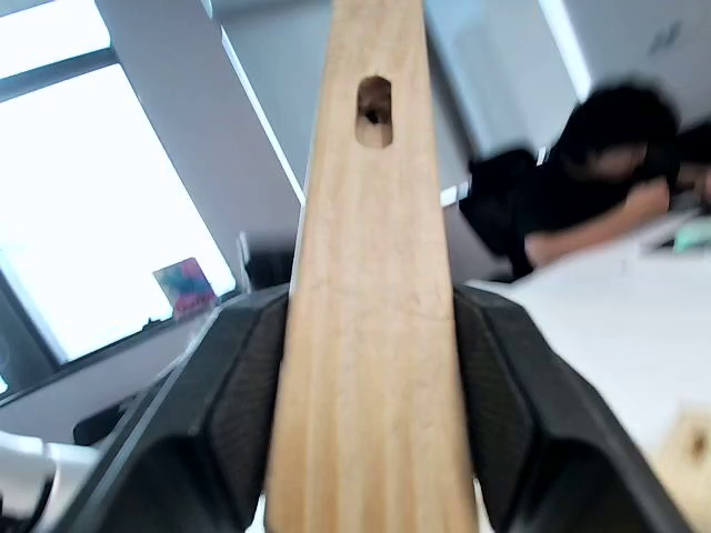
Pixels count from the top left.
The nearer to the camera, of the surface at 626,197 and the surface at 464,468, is the surface at 464,468.
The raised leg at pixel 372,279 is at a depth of 7.7 centimetres.
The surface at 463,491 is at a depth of 6.2 centimetres.
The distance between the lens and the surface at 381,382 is 6.8 centimetres.
